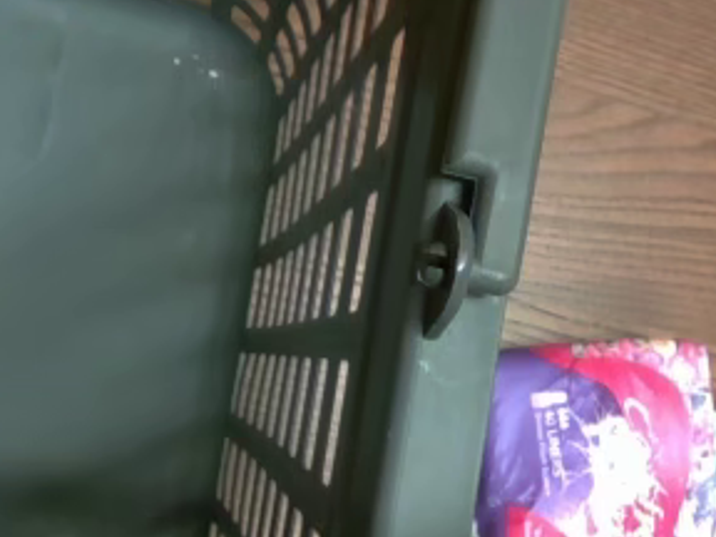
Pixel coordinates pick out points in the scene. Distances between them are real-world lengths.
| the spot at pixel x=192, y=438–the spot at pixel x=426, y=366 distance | 27 cm |
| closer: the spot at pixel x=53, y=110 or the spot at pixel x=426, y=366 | The spot at pixel x=426, y=366 |
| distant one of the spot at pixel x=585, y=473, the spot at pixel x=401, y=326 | The spot at pixel x=585, y=473 |
